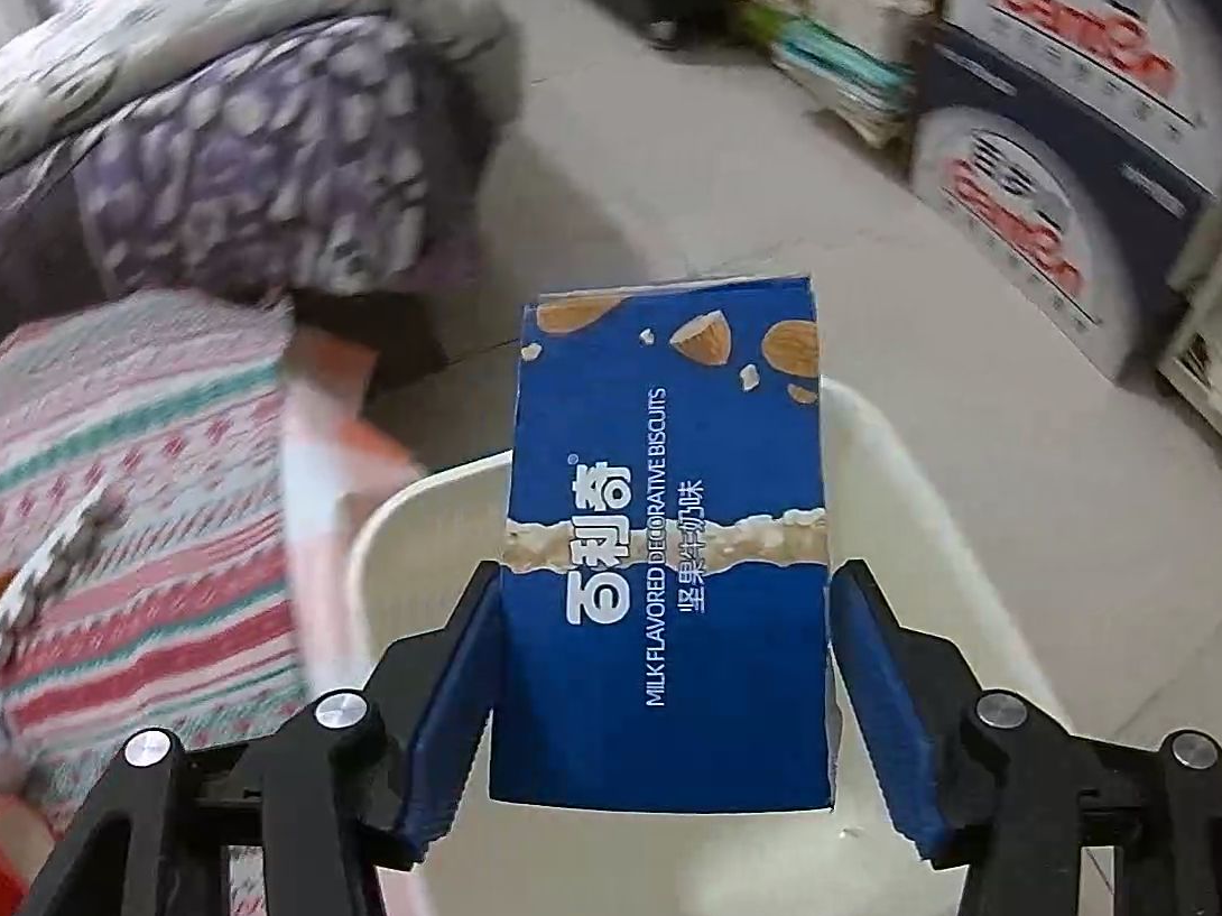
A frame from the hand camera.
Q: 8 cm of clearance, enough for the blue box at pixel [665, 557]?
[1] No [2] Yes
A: 2
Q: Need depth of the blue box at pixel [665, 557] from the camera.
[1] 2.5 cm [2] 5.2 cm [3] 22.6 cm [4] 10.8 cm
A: 4
